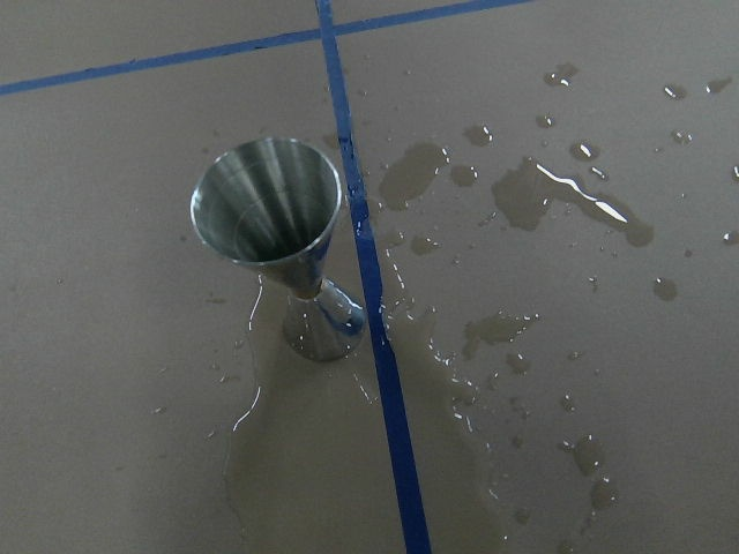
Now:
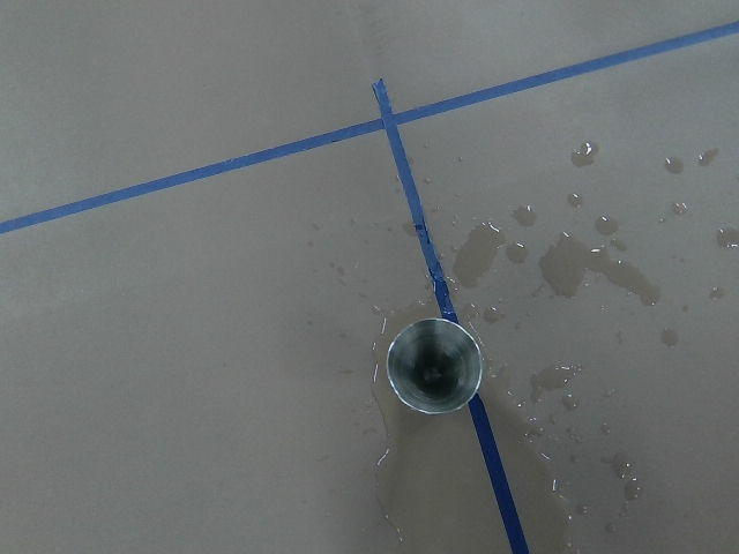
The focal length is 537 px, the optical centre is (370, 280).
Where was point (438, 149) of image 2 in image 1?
[381, 60]
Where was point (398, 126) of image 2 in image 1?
[337, 37]
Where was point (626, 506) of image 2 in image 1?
[593, 520]
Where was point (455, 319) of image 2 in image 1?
[372, 246]
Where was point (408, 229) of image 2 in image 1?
[329, 141]
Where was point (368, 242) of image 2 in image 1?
hidden
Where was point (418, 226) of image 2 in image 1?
[342, 139]
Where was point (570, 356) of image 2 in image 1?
[524, 302]
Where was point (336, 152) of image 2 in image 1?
[260, 59]
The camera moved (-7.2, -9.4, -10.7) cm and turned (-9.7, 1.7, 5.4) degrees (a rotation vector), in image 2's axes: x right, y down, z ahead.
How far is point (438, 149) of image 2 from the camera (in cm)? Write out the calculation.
Same point in image 1: (381, 60)
Lens distortion: small
With the camera's turn undone = (381, 60) rotated by (9.7, -1.7, -5.4) degrees = (338, -55)
Shift in y = -55 − 149 = -204 px
Pixels from centre = -55 − 280 = -335 px
Depth = (focal length × move down − pixels from centre × move ahead) / shift = (537 × (-9.4) − (-335) × (-10.7)) / (-204) = (-5047.8 − 3584.5) / (-204) = -8632.3 / (-204) = 42.3 cm
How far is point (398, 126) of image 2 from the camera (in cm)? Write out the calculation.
Same point in image 1: (337, 37)
Lens distortion: small
With the camera's turn undone = (337, 37) rotated by (9.7, -1.7, -5.4) degrees = (287, -78)
Shift in y = -78 − 126 = -204 px
Pixels from centre = -78 − 280 = -358 px
Depth = (focal length × move down − pixels from centre × move ahead) / shift = (537 × (-9.4) − (-358) × (-10.7)) / (-204) = (-5047.8 − 3830.6) / (-204) = -8878.4 / (-204) = 43.5 cm
